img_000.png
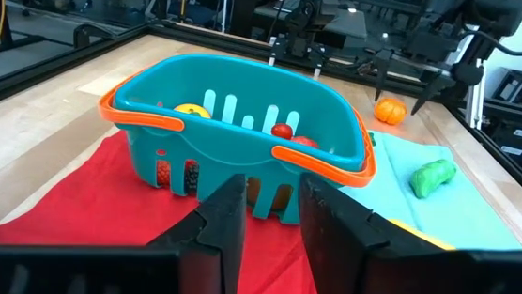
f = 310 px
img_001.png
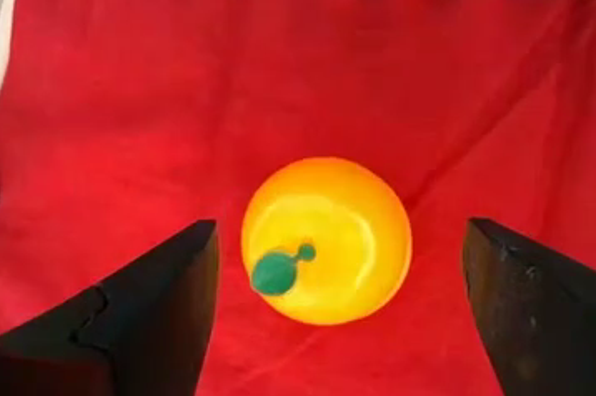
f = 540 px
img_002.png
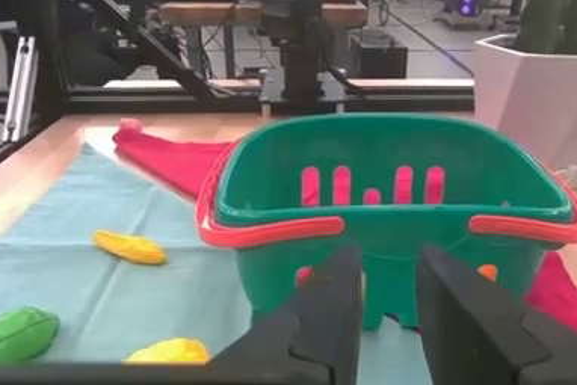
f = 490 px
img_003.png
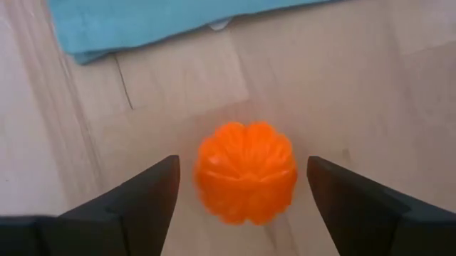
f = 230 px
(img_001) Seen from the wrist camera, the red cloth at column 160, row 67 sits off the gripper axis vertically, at 0.014 m up.
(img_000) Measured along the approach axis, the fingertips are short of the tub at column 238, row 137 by 0.114 m.
